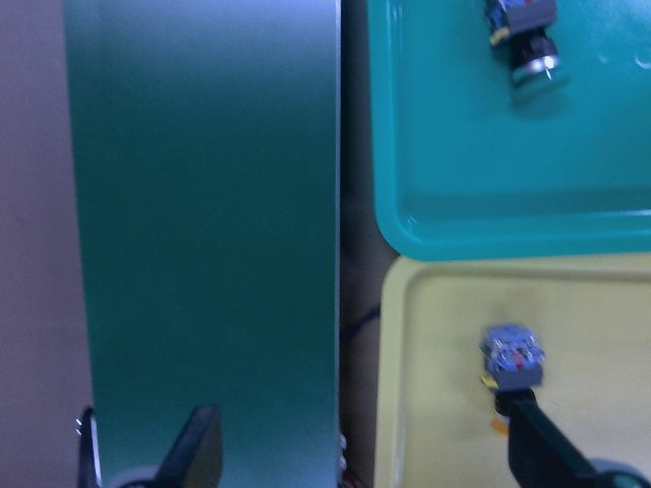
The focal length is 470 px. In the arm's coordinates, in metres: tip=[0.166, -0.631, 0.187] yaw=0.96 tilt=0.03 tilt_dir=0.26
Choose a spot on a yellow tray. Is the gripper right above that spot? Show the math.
Yellow tray: pixel (586, 305)
Spot straight below the gripper: (343, 320)
Error right in the image ≈ 0.183 m
Error up in the image ≈ -0.010 m (measured parallel to the ground, though from here the point appears above the landing spot)
Image right, in the arm's axes = (cos(yaw), sin(yaw)) = (cos(0.96), sin(0.96)) = (0.574, 0.819)
Image up, in the arm's axes = (-sin(yaw), cos(yaw)) = (-0.819, 0.574)
Move = error right · image right + error up · image up = 0.183 · (0.574, 0.819) + (-0.010) · (-0.819, 0.574) = (0.113, 0.144) m
Target = tip + move = (0.166, -0.631) + (0.113, 0.144) = (0.279, -0.487) m
Distance to move = √(0.113² + 0.144²) = 0.183 m
Lined up (within 0.02 m)? 0.183 ≥ 0.02, so no
